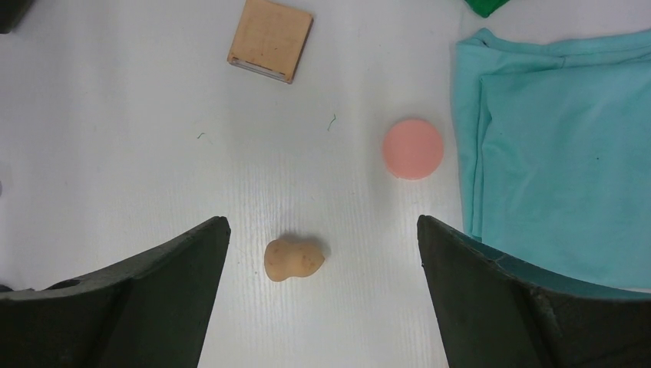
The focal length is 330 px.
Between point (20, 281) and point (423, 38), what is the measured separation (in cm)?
50.8

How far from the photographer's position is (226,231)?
150 mm

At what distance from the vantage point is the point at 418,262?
0.317m

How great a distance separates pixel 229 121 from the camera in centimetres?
33.5

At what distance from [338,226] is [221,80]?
188mm

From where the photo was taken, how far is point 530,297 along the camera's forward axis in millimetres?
68

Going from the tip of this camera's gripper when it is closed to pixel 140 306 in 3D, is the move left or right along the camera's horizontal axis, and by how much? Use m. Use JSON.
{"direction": "left", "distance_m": 0.043}

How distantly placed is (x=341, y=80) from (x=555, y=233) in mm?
235

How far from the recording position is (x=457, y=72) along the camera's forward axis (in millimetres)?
296

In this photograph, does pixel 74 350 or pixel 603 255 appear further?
pixel 603 255

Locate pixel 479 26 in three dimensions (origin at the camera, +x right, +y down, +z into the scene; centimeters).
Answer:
(14.2, -14.5, 30.0)

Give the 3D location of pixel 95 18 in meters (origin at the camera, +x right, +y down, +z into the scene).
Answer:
(-0.242, -0.177, 0.349)

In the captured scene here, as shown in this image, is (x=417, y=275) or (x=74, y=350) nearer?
(x=74, y=350)

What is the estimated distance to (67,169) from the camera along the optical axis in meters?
0.361

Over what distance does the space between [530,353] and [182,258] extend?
0.307 feet

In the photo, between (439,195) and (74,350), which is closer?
(74,350)

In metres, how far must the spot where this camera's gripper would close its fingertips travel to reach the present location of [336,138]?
0.184

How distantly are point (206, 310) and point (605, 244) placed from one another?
323 mm

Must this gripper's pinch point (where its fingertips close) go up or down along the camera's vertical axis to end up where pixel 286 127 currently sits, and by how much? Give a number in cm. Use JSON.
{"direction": "up", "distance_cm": 7.4}

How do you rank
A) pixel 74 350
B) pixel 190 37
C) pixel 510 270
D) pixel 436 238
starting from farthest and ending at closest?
pixel 190 37 > pixel 436 238 > pixel 510 270 > pixel 74 350

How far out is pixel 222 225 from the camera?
0.142 metres

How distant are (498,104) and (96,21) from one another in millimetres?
409

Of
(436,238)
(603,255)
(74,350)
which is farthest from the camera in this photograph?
(603,255)

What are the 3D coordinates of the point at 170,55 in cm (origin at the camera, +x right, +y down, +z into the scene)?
(-15.9, -13.4, 34.0)

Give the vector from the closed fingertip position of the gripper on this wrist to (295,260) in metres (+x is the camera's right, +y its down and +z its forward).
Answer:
(-0.024, 0.051, 0.150)

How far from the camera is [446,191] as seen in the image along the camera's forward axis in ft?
1.021

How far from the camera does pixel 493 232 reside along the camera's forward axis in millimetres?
285
